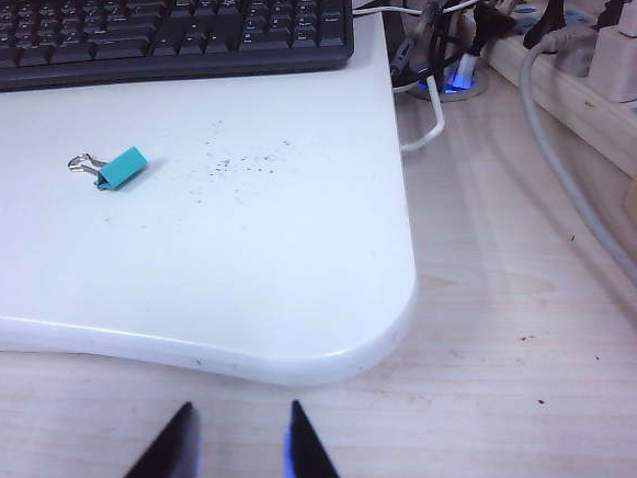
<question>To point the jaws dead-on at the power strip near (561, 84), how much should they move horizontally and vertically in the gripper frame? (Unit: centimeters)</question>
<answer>Right: 20.2 centimeters and down: 3.1 centimeters</answer>
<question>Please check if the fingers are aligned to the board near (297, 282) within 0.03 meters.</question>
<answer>Nope</answer>
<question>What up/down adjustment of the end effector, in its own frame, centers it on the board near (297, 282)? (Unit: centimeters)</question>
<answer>Down: 5.2 centimeters</answer>
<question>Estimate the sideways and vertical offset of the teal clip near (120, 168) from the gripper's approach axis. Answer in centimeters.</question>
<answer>Left: 8.7 centimeters and down: 3.6 centimeters</answer>
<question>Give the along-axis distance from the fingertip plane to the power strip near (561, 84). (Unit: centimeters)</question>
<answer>Around 30.9 centimeters</answer>
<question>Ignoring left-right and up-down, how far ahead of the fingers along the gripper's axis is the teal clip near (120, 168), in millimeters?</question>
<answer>Around 176 millimeters</answer>
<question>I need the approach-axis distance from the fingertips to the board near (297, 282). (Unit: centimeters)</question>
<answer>Around 10.1 centimeters</answer>
